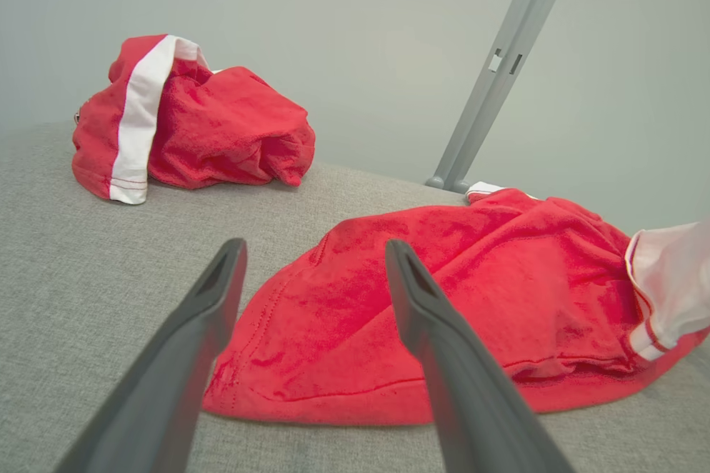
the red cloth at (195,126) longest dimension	17.7 cm.
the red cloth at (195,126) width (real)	12.4 cm.
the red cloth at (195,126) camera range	27.2 cm.
